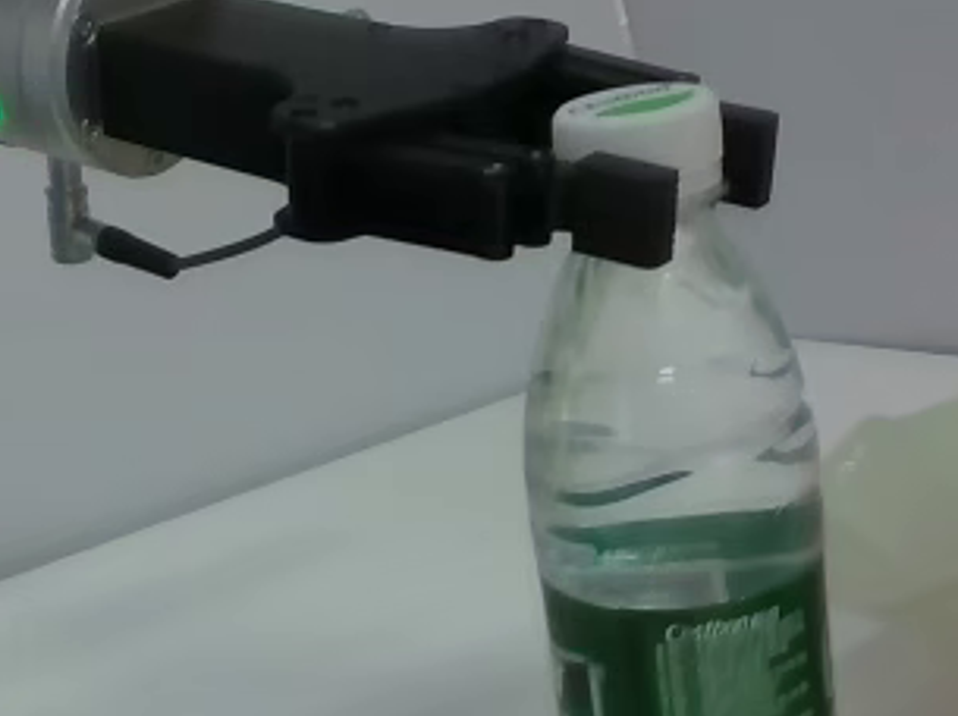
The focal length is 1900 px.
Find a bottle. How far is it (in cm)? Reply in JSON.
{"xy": [673, 431], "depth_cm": 37.8}
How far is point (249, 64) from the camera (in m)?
0.40
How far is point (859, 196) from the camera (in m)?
0.85
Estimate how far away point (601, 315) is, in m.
0.39
